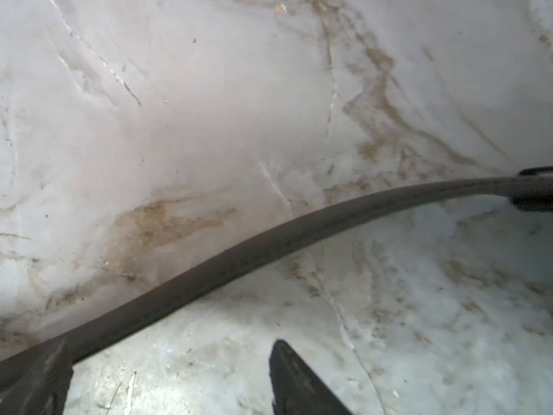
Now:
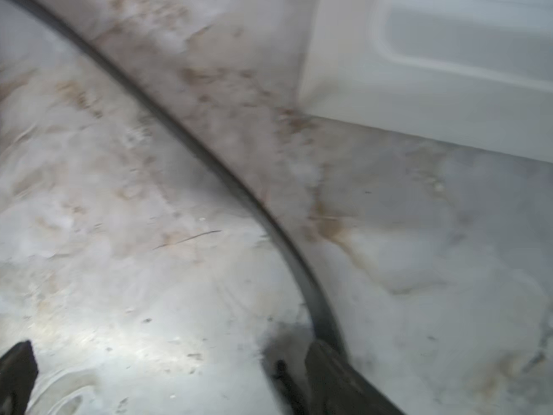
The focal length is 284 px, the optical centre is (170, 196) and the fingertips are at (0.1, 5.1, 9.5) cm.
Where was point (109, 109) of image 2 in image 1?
[332, 290]
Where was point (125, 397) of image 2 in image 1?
out of view
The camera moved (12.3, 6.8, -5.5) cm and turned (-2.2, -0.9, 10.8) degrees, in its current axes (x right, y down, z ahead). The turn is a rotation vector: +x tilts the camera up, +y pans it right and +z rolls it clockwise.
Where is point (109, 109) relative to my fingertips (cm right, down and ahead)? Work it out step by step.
In image 1: (332, 290)
Lens distortion: small
Corrected for the turn = (332, 290) rotated by (2.2, 0.9, -10.8) degrees = (350, 247)
Parallax in x = 350 - 109 = 241 px
Pixels from centre = 350 - 170 = 180 px
Depth = (focal length * move right - pixels from centre * move ahead) / parallax = (284 * 12.3 - 180 * (-5.5)) / 241 = (3493.2 - (-990)) / 241 = 4483.2 / 241 = 18.6 cm
Right of the camera: about -4.0 cm
Down from the camera: about -5.3 cm
From the fingertips = (right, down, depth) - fingertips = (-4.0, -5.3, 18.6) - (0.1, 5.1, 9.5) = (-4.1, -10.4, 9.1) cm
Between the fingers? no
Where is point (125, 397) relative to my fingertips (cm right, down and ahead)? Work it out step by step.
In image 1: out of view, so can't triangulate
Depth: about 18.6 cm
Right of the camera: about -2.9 cm
Down from the camera: about 12.3 cm
From the fingertips = (right, down, depth) - fingertips = (-2.9, 12.3, 18.6) - (0.1, 5.1, 9.5) = (-3.0, 7.2, 9.1) cm
Between the fingers? no
